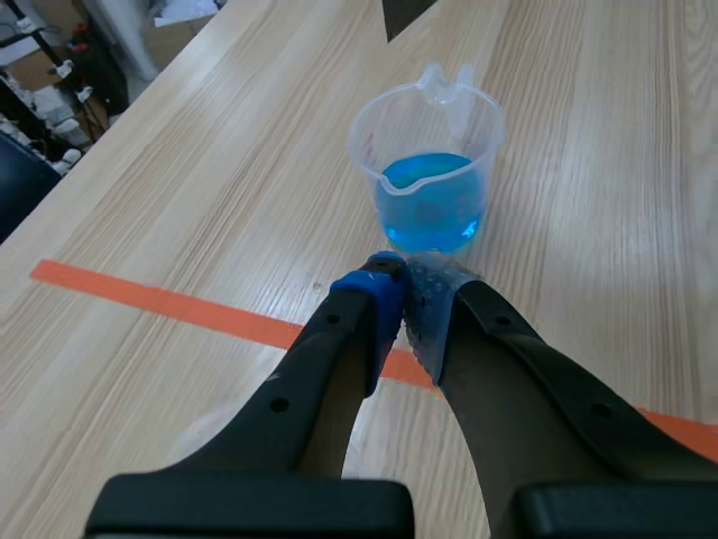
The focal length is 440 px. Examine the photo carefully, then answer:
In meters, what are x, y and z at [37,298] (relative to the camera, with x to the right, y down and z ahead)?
(-0.270, 0.017, 0.362)

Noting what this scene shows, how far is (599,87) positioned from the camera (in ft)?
1.28

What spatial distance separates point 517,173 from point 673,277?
0.13m

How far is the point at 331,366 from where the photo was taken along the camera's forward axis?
0.258 feet

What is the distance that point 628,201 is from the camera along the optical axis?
31.2 centimetres

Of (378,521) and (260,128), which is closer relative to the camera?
(378,521)

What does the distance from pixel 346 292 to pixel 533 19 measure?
0.50 m

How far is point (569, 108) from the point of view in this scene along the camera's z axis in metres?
0.38

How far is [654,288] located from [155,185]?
1.376 ft

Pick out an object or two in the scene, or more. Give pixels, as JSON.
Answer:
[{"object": "blue beaker", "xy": [432, 191]}]

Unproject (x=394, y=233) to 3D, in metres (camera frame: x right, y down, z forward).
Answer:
(0.022, -0.031, 0.303)

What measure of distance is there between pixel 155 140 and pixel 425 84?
317mm

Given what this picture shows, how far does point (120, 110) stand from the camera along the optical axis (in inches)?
70.90

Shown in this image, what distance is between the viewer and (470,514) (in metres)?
0.22

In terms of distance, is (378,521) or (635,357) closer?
(378,521)

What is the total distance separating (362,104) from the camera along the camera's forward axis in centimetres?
43.6

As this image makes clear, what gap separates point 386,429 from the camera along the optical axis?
9.91 inches

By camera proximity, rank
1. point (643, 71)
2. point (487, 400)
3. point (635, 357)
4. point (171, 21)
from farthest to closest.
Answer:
point (171, 21), point (643, 71), point (635, 357), point (487, 400)
